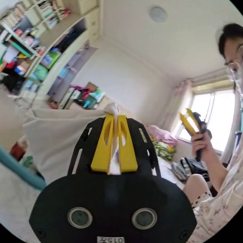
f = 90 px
is the camera less than 7 meters away from the surface at <96, 91>
Write 1 for yes and 0 for no.
Answer: 1
If you measured from the camera, would the surface at <183, 94> or the surface at <172, 92> be closer? Reply in plain English.
Answer: The surface at <183, 94>.
How far into the scene is the surface at <161, 110>, counting from the camera (meters)? A rough figure will do. Reply in plain English.
Answer: 3.4 meters, roughly.
Which is farther out, the surface at <163, 146> or the surface at <190, 84>? Reply in plain English.
Answer: The surface at <190, 84> is further.
Quick check: how far is the surface at <172, 92> from the surface at <163, 146> (meters)? A rough figure will do. Reply in plain English.
Answer: That's roughly 2.5 meters.
In this picture, how far from the camera is the surface at <165, 123> (meters)? A rough figure will do. Reply in plain English.
Answer: Looks like 2.9 meters.
Length of the straight line joining the surface at <165, 123> and the surface at <190, 84> (meters)? A rough figure will do. Reply in plain English.
Answer: My estimate is 1.6 meters.
